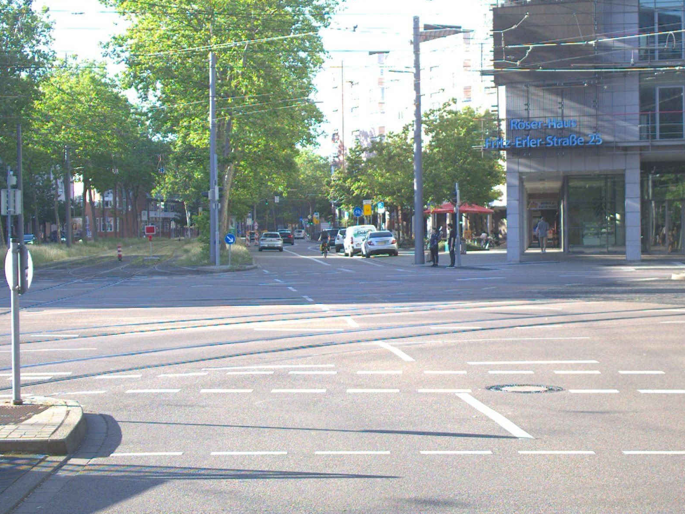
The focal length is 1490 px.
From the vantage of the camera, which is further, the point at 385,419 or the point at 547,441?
the point at 385,419

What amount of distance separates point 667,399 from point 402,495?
18.5 ft

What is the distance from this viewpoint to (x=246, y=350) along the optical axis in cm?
1945

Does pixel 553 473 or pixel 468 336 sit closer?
pixel 553 473

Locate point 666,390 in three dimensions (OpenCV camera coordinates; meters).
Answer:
(3.14, 1.28, 14.42)

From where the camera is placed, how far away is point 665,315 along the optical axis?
84.9 feet

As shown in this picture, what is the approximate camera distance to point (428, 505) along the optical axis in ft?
27.3

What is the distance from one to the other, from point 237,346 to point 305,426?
8.46 metres

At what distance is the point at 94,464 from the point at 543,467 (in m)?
2.97

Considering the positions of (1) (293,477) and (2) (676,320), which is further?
(2) (676,320)

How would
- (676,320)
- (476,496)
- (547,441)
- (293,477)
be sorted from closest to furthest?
1. (476,496)
2. (293,477)
3. (547,441)
4. (676,320)

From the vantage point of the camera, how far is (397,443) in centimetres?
1087

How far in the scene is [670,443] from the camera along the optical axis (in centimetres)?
1084

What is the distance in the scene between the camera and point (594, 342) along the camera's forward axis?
19.8 metres

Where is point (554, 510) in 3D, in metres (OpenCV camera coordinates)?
(1.17, 1.39, 8.21)

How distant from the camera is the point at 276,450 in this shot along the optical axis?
10530 mm

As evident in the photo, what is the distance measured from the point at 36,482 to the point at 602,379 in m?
7.75

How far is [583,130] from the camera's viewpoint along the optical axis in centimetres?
6343

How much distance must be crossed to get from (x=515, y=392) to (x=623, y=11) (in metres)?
50.8

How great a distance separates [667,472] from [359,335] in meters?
12.3

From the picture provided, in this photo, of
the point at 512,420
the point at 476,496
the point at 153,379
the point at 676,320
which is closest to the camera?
the point at 476,496

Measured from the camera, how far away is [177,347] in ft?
66.1

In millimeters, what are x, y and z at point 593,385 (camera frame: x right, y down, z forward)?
(2523, 1278, 14944)
